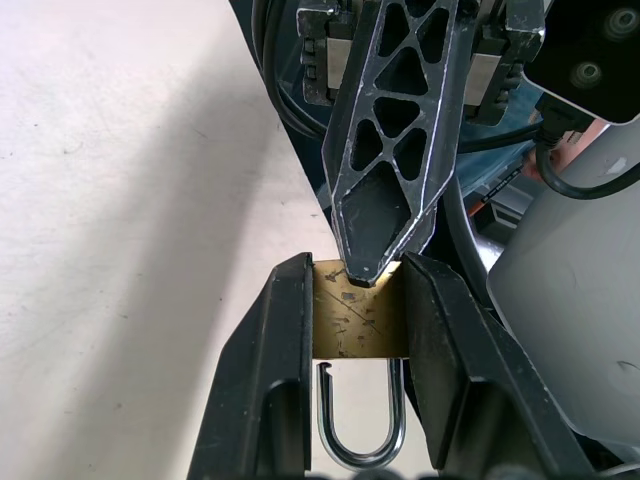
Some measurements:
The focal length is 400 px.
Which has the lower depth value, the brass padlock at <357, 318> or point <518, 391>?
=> point <518, 391>
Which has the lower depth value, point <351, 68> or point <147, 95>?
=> point <351, 68>
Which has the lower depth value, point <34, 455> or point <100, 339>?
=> point <34, 455>
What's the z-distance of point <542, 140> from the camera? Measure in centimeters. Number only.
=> 15.9
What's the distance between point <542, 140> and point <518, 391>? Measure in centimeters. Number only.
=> 13.4
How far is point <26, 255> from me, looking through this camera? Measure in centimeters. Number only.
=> 17.5
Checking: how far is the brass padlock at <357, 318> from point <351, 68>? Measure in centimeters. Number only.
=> 5.7
